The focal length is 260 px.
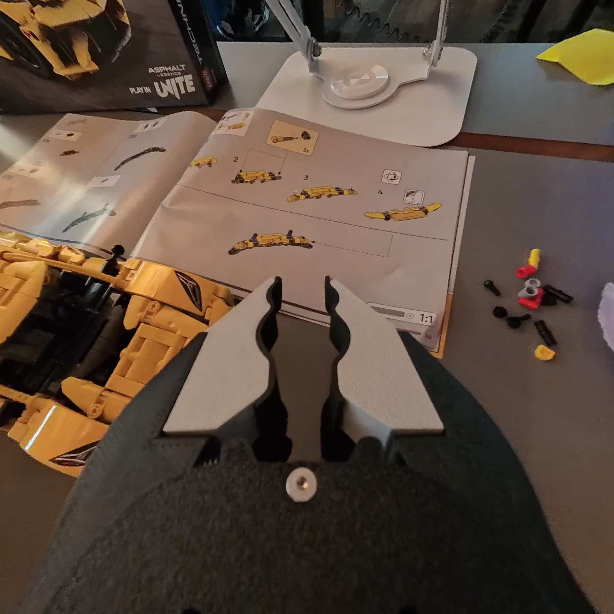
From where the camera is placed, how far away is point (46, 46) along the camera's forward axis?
29.8cm

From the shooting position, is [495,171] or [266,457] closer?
[266,457]

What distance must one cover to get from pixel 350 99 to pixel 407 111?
0.062 meters

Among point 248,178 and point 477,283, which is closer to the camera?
point 477,283

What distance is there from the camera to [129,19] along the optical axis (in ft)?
0.858

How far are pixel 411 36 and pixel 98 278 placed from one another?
2.264m

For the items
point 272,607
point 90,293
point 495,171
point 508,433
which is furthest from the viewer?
point 495,171

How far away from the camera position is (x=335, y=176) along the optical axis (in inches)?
9.40

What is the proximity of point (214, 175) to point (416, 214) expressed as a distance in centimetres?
18.7

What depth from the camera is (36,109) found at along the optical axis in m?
0.374

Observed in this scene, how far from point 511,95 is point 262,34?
240.5 cm

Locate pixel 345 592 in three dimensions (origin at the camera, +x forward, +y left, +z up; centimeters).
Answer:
(3.8, -0.6, -4.2)

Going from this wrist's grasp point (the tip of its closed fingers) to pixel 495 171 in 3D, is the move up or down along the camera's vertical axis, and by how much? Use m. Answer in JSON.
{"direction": "up", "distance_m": 0.101}

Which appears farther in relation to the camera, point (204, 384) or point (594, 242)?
point (594, 242)

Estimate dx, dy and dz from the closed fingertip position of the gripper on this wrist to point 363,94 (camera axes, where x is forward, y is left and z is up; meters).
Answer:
(0.121, -0.060, 0.210)

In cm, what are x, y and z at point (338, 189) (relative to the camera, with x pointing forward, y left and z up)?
(23.3, -2.9, 10.7)

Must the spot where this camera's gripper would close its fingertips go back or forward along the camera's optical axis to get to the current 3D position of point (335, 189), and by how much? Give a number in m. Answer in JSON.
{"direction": "forward", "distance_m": 0.081}

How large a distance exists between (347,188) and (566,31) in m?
1.826

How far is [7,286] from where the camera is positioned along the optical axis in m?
0.154

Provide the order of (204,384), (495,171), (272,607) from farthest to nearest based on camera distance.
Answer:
(495,171), (204,384), (272,607)

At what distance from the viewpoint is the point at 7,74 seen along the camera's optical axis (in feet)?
1.099

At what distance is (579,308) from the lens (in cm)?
16.6

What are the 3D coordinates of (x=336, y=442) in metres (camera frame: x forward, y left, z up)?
(0.155, -0.018, -0.082)

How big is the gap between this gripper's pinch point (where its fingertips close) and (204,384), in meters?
0.091

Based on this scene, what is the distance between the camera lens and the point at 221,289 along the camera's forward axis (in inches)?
6.92

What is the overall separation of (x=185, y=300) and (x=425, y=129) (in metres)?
0.267

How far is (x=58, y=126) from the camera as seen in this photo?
349mm
